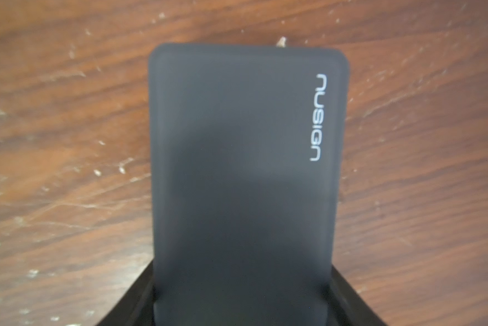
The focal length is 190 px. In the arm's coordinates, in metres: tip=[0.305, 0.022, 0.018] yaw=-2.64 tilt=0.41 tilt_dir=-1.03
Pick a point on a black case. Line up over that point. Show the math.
Black case: pixel (249, 107)
Spot straight below the gripper: (232, 265)
Error right in the image ≈ 0.006 m
Error up in the image ≈ 0.070 m
Image right, in the arm's axes = (cos(yaw), sin(yaw)) = (cos(-2.64), sin(-2.64)) = (-0.877, -0.481)
Image up, in the arm's axes = (-sin(yaw), cos(yaw)) = (0.481, -0.877)
Move = error right * image right + error up * image up = 0.006 * (-0.877, -0.481) + 0.070 * (0.481, -0.877) = (0.028, -0.064) m
New position = tip + move = (0.305, 0.022) + (0.028, -0.064) = (0.333, -0.042) m
Distance to move = sqrt(0.028^2 + (-0.064)^2) = 0.070 m
Lined up to begin with (within 0.02 m)? 0.070 >= 0.02, so no
